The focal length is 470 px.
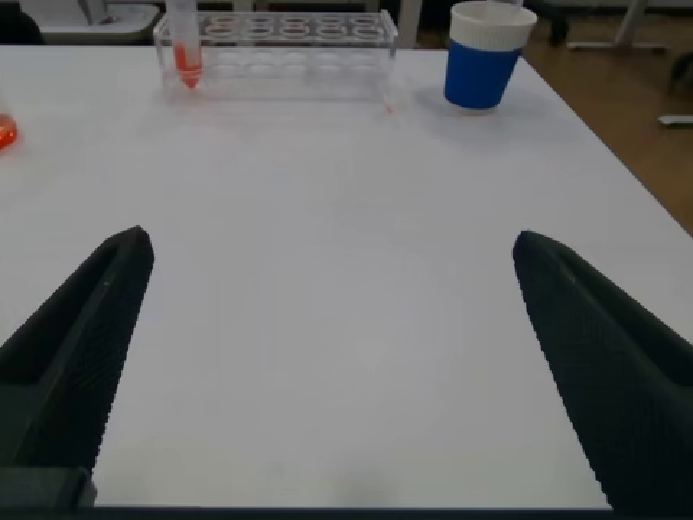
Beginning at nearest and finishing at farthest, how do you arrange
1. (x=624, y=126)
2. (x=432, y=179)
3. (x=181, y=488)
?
(x=181, y=488) → (x=432, y=179) → (x=624, y=126)

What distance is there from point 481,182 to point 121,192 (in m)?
0.304

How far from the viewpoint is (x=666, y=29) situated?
10.503 feet

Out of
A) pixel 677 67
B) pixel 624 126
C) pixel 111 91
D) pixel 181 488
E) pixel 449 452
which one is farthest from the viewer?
pixel 677 67

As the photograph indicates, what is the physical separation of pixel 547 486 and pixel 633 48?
11.084ft

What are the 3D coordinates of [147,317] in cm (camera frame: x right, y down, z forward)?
(-12.4, 3.5, 28.0)

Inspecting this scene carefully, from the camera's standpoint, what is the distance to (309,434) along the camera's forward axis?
238mm

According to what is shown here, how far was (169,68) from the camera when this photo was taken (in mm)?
491

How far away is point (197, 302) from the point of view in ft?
0.957

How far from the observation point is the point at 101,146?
0.416 m

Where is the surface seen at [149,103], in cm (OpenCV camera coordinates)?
(-21.2, -16.9, 48.5)

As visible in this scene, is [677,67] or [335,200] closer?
[335,200]

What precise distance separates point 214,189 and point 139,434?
212 mm

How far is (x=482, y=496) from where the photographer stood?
0.226 m

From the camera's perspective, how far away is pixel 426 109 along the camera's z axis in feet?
1.687

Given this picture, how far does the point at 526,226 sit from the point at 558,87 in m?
2.379

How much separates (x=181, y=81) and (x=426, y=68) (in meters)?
0.298

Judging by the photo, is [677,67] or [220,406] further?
[677,67]

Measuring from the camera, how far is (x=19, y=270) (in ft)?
0.972

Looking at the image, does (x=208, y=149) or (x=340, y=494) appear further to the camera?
(x=208, y=149)

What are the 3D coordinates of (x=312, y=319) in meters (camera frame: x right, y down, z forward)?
(-0.022, 0.037, 0.291)

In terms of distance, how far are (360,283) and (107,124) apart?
317 millimetres

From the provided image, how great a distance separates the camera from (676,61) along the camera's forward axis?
2661mm
